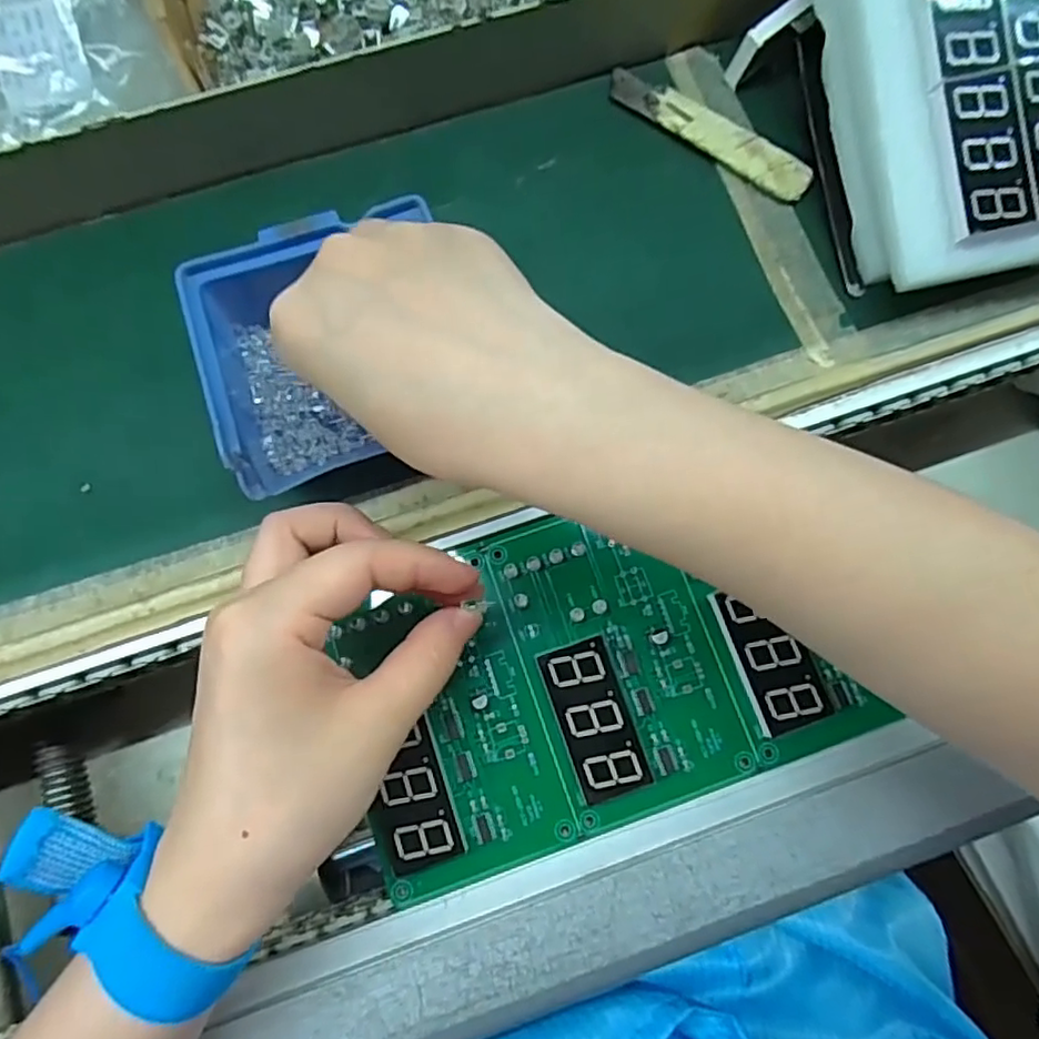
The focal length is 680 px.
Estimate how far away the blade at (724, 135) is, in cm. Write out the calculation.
Edges: (612, 73), (806, 191)
Actual span ≈ 10.9 cm
Span in pixels = √((806 - 612)² + (191 - 73)²) = 227 px
Distance from the camera = focal length × actual span / span in pixels = 680 × 10.9 / 227 = 32.7 cm
